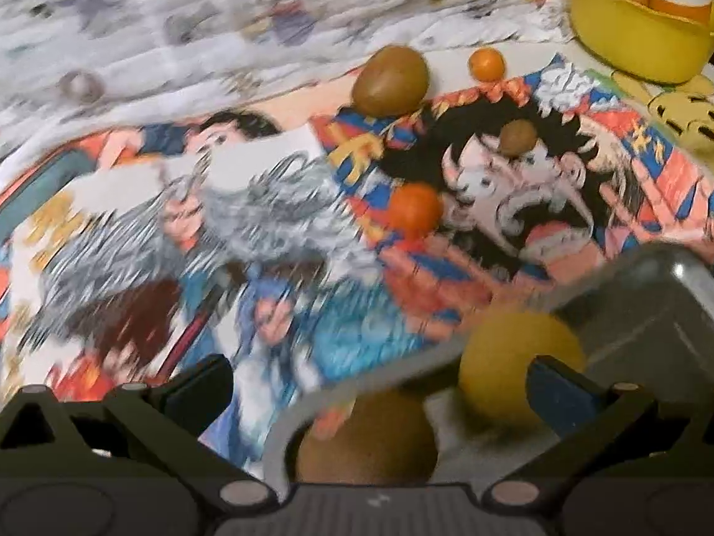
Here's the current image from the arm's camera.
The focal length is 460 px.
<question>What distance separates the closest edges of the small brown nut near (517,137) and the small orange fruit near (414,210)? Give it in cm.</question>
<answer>8.3 centimetres.</answer>
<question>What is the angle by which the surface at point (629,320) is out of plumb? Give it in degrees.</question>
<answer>88 degrees.</answer>
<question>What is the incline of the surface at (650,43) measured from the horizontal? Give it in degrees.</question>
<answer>69 degrees.</answer>
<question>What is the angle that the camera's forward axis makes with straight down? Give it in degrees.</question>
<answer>34 degrees.</answer>
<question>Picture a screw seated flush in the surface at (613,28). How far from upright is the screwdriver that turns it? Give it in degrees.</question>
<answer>70 degrees.</answer>
